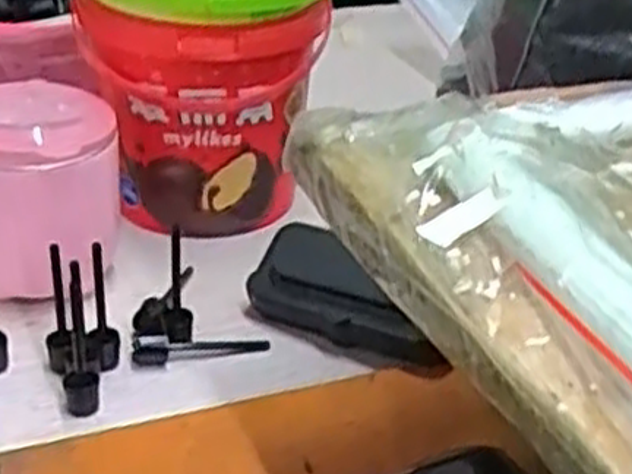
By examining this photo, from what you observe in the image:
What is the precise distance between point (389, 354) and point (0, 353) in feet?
0.573

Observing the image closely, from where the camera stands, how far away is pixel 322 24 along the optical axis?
535 mm

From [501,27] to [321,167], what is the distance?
0.180m

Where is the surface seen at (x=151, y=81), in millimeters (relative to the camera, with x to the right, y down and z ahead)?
(-81, -77, 512)

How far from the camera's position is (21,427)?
436 mm

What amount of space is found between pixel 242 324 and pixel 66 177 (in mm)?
113

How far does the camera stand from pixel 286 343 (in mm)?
489

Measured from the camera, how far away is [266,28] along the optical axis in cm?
50.7

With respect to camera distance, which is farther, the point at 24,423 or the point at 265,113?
the point at 265,113

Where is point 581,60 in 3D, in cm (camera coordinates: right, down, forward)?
(11.7, -7.8, 44.9)

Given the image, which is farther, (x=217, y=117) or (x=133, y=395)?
(x=217, y=117)

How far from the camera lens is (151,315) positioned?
0.489m

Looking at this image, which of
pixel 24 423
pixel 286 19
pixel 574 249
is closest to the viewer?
pixel 574 249

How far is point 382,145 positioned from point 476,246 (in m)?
0.068

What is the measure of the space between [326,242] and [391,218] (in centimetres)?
19.6

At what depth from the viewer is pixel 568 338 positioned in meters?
0.253

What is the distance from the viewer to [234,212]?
1.836 feet

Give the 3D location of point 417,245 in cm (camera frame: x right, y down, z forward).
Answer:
(3.0, 0.2, 30.0)

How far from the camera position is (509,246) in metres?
0.284

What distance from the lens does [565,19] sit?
0.449m

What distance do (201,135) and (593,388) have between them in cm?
32.7

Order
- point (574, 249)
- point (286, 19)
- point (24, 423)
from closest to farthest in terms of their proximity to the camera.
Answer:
point (574, 249)
point (24, 423)
point (286, 19)

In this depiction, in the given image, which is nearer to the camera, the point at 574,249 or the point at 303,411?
the point at 574,249
